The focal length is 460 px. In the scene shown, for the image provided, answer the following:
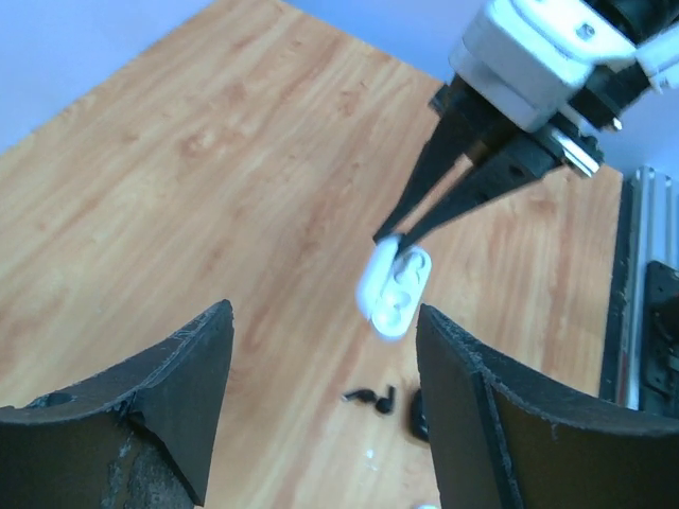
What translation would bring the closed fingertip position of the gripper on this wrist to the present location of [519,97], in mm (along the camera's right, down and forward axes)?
(67, -73, 10)

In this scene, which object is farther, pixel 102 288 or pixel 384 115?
pixel 384 115

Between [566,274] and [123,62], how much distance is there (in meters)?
0.645

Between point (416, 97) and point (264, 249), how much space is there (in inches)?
14.94

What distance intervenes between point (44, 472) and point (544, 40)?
0.164 metres

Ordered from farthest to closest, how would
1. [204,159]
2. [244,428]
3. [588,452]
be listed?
1. [204,159]
2. [244,428]
3. [588,452]

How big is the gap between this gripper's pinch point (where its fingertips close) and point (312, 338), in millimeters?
325

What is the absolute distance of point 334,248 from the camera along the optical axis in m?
0.532

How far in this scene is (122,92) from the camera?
0.577 m

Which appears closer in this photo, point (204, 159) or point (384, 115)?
point (204, 159)

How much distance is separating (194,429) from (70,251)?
0.423 metres

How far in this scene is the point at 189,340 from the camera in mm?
105

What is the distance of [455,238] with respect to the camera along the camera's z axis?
0.584m

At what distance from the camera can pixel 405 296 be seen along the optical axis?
293 millimetres

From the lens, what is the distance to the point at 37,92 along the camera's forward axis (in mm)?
498

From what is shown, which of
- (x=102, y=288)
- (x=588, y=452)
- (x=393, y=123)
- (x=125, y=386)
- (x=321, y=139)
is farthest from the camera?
(x=393, y=123)

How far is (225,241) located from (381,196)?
20.9cm

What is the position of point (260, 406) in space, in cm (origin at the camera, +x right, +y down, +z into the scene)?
(-7.3, 14.0, 41.9)

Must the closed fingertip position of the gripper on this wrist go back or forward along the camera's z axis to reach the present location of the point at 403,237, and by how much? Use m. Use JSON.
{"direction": "forward", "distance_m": 0.137}

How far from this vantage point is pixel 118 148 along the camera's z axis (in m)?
0.530

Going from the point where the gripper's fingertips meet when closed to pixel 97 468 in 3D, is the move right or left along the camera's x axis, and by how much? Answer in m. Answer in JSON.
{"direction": "left", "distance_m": 0.027}

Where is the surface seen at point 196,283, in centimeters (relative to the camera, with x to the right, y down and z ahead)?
(-14.7, 3.0, 46.7)

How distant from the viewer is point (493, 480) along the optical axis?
0.081m

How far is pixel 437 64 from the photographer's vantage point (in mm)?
774

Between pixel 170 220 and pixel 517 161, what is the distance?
0.393 meters

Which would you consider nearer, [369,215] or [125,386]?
[125,386]

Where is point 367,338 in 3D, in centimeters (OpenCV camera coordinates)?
(2.9, 8.8, 48.1)
